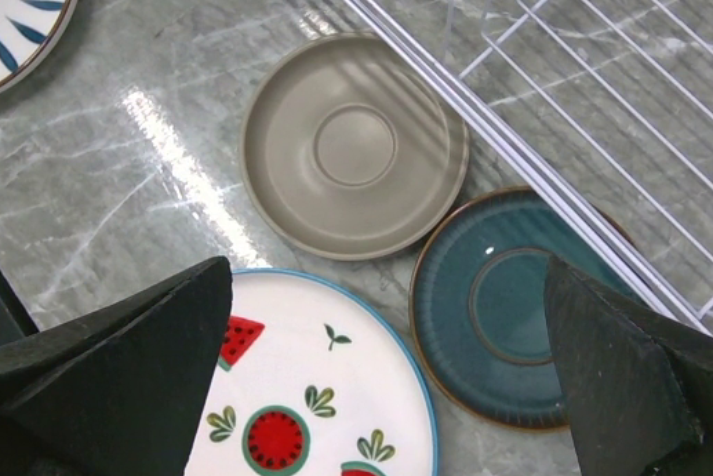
Of the two upright gridlines in a rule-of-thirds overlay, which one, right or left, is closer to the dark teal plate @ <480, 275>?
right
With the least rotation, the arm should get the dish rack @ <628, 31> off the edge of the image. Should the camera yaw left or right?
left
If each half of the frame held a separate inventory, which half's inventory, right or left, would contain the dark teal plate @ <480, 275>?
right
